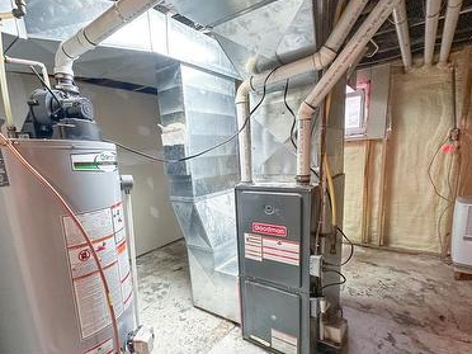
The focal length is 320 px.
Question: How far off is the sheet metal ductwork near (203, 178) from whoever took this picture, in meters? Just the number.
Answer: 1.81

Question: Is the spot at (383, 126) less than 2 m away from where the picture was taken? Return a boolean.
Answer: false

Question: Camera distance of the spot at (382, 93), in meters? Just the number.
Answer: 2.51

